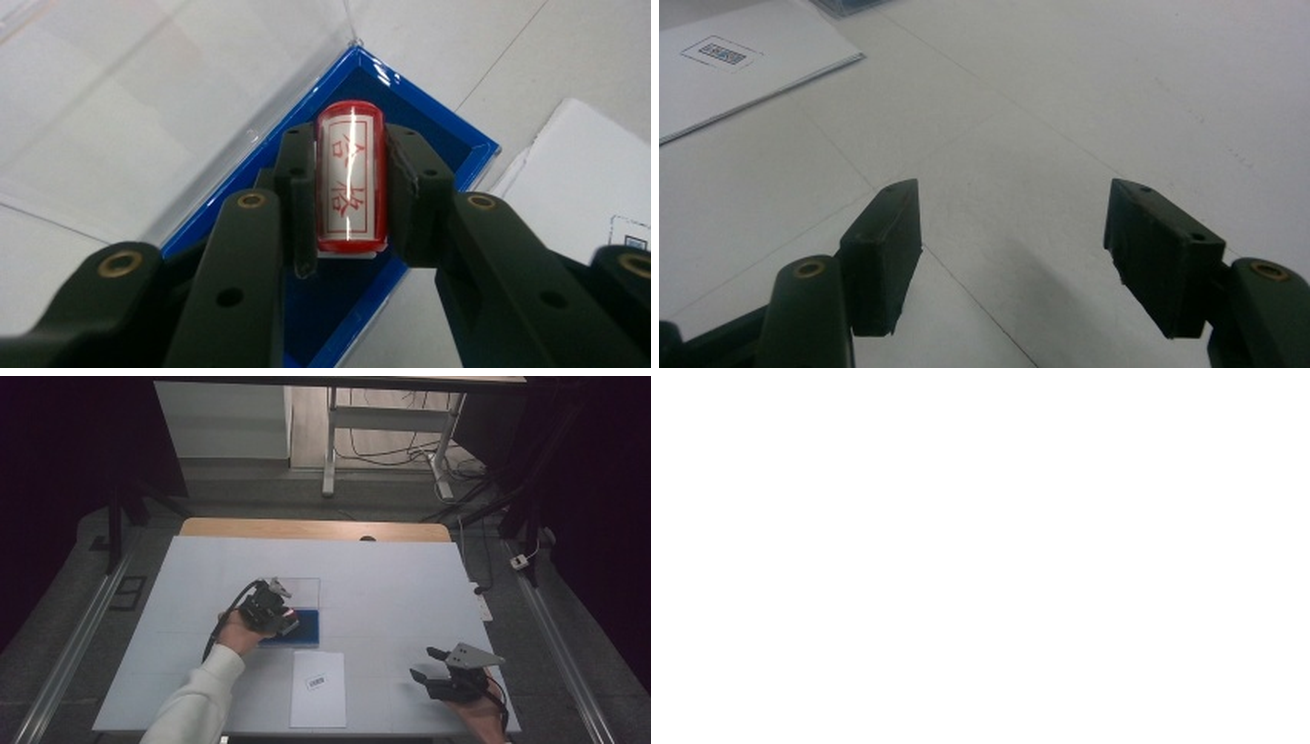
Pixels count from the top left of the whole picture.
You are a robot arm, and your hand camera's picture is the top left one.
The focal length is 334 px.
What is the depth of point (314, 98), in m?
0.15
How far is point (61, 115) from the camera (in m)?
0.17
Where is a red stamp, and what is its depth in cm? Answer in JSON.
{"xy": [350, 180], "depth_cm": 10.1}
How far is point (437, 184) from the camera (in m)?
0.08
